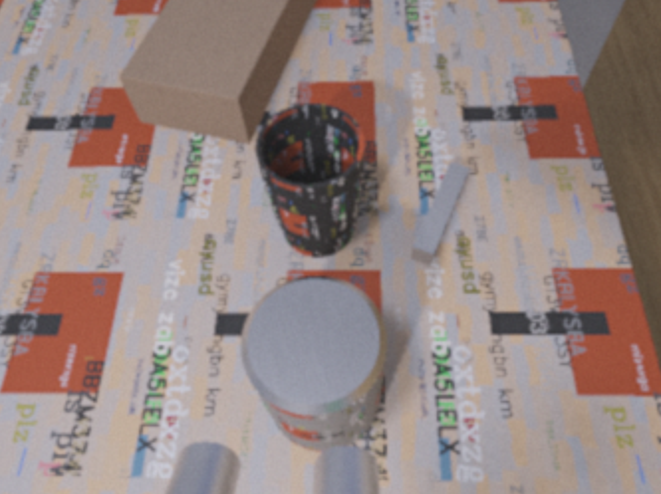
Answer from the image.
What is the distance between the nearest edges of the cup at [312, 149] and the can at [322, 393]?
63 millimetres.
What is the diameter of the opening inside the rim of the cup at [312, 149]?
63 millimetres.
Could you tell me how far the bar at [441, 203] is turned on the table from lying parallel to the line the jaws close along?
67 deg.
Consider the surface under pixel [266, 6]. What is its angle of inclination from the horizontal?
0 deg.
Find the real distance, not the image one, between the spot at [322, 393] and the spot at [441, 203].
209 millimetres.
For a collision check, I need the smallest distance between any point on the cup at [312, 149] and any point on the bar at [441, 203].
45 millimetres.
